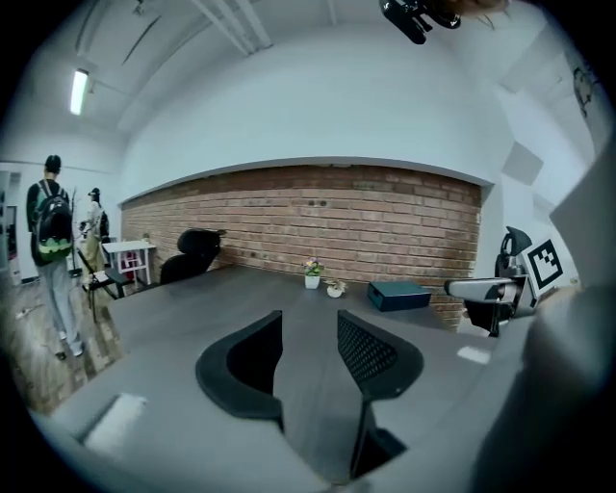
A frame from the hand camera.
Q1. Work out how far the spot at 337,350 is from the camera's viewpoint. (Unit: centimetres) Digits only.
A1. 30.5

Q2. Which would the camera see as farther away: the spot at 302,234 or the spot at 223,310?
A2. spot at 302,234

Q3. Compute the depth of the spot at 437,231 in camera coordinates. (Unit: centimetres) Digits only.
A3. 68.3

